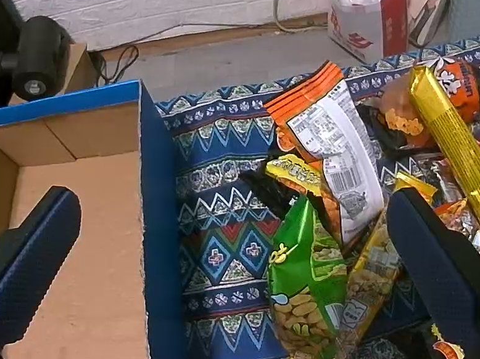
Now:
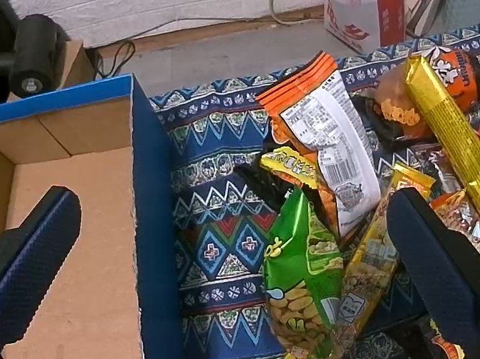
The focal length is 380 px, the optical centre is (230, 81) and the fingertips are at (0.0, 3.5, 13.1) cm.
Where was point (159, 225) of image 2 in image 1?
[164, 230]
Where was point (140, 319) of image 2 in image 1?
[147, 323]
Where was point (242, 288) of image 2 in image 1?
[246, 293]
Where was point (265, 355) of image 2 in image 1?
out of view
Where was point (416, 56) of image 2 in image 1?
[421, 66]
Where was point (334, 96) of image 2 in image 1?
[340, 106]
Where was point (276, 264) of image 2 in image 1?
[281, 270]
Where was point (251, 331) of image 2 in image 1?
[254, 336]
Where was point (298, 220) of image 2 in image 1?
[303, 227]
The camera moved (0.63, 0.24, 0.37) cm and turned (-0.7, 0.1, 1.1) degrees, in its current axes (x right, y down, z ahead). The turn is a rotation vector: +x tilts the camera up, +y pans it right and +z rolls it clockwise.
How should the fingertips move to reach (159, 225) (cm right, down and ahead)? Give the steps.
Match in image 1: (164, 230)
Lens distortion: too large to triangulate
Depth by eye ≈ 30.0 cm
Right of the camera ≈ -6.0 cm
Down from the camera ≈ 12.2 cm
Offset = (right, down, depth) - fingertips = (-6.0, 12.2, 30.0) - (0.0, 3.5, 13.1) = (-6.0, 8.7, 16.9) cm
Between the fingers? no
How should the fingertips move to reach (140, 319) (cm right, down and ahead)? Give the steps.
Match in image 1: (147, 323)
Lens distortion: too large to triangulate
Depth by eye ≈ 19.4 cm
Right of the camera ≈ -5.5 cm
Down from the camera ≈ 14.6 cm
Offset = (right, down, depth) - fingertips = (-5.5, 14.6, 19.4) - (0.0, 3.5, 13.1) = (-5.5, 11.1, 6.3) cm
Between the fingers? no
